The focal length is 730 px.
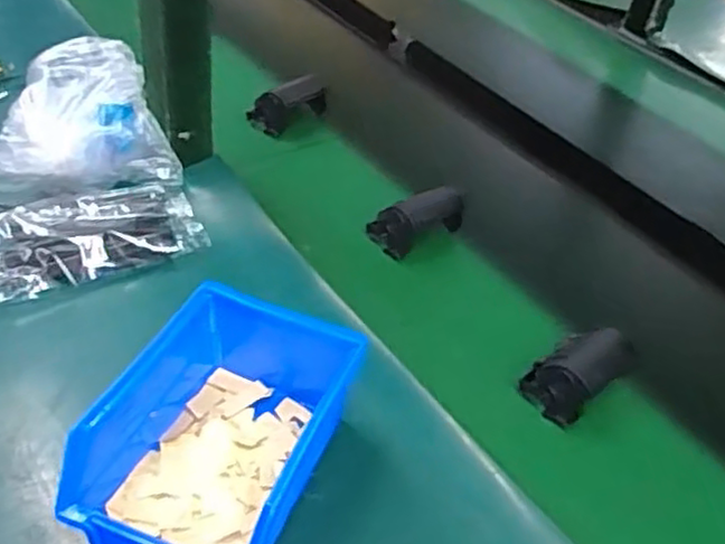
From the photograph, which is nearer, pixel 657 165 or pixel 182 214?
pixel 182 214

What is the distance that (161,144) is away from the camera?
0.597m

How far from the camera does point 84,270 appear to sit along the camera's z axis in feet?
1.745

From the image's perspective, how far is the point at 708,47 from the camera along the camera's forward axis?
1.022 m

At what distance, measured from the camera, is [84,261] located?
532mm

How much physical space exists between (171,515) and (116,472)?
0.126ft

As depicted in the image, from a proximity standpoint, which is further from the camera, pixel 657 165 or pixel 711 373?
pixel 657 165

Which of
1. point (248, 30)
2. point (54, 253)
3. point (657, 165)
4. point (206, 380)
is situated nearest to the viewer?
point (206, 380)

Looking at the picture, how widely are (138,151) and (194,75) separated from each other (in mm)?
76

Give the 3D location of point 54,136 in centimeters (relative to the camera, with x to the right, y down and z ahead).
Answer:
(-23.2, -10.4, 56.5)

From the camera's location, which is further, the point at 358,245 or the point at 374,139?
the point at 374,139

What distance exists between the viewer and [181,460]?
1.391 ft

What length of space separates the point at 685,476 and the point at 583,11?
2.573 feet

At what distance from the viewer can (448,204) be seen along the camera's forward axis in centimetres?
58.8

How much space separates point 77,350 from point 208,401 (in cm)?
11.0

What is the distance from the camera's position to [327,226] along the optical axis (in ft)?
2.022

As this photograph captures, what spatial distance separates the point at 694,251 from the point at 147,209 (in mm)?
481

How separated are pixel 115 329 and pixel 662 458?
1.236 ft

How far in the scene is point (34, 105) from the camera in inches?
22.09

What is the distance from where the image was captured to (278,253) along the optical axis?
56.5 centimetres

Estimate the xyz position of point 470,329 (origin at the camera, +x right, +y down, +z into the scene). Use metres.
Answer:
(0.079, 0.041, 0.525)

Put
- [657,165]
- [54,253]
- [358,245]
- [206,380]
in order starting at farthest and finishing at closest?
1. [657,165]
2. [358,245]
3. [54,253]
4. [206,380]

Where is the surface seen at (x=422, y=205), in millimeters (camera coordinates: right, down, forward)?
(49, -54, 582)
